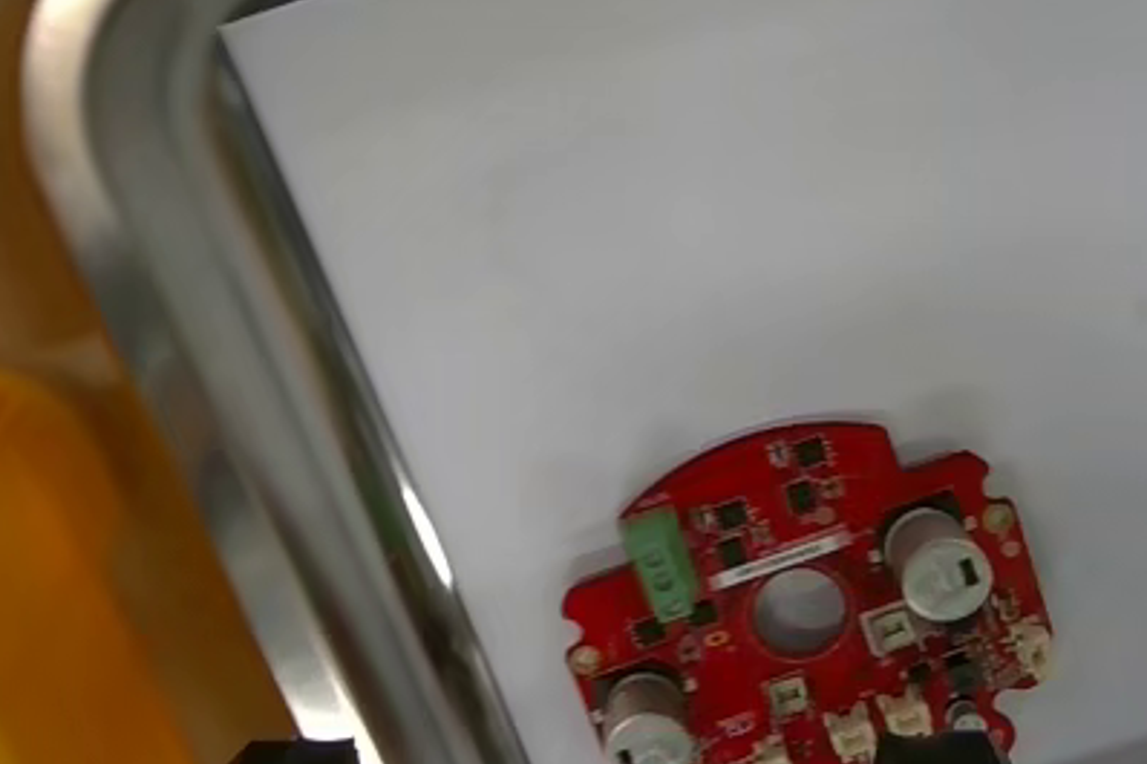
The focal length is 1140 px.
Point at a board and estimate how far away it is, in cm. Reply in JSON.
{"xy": [742, 526], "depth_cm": 21.6}
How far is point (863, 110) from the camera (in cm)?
19.6
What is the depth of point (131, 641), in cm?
21.5
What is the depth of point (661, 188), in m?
0.197
